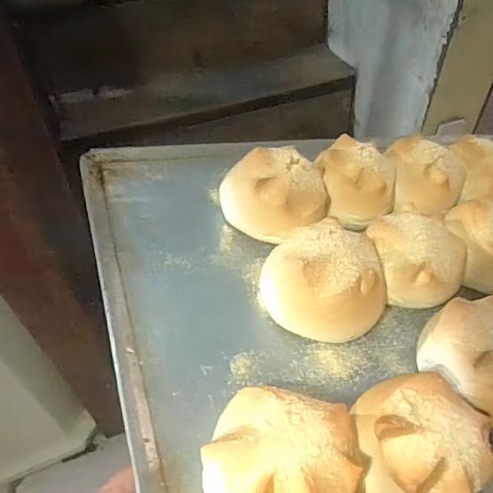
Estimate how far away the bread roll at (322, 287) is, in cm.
29.6
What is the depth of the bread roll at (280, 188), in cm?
34.8
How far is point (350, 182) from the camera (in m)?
0.355
